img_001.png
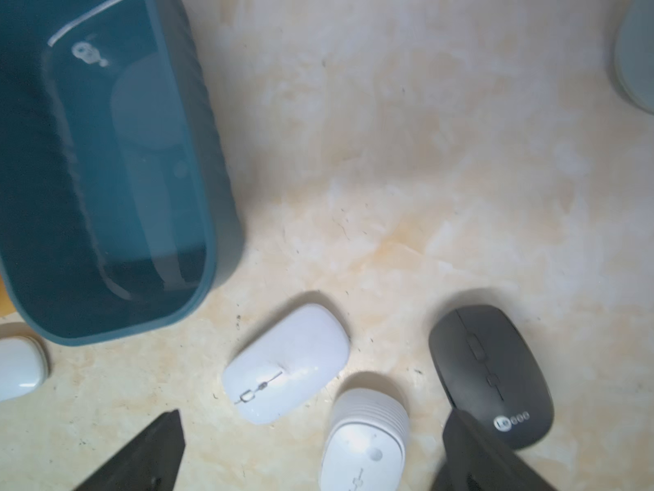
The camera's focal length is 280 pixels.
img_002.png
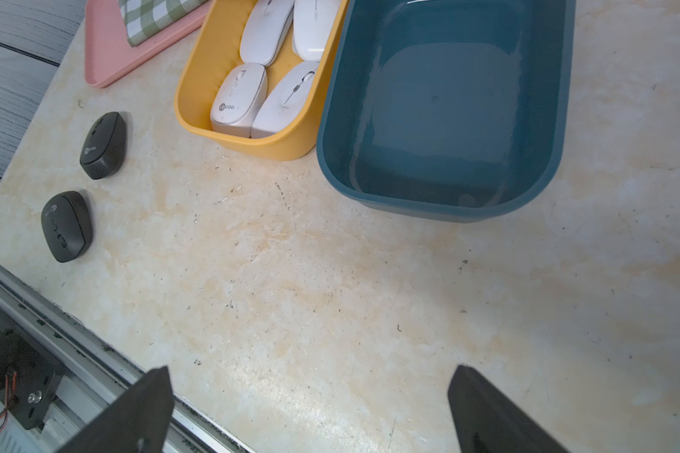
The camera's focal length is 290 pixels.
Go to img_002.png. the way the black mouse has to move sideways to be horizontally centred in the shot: right.
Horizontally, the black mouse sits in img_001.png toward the right.
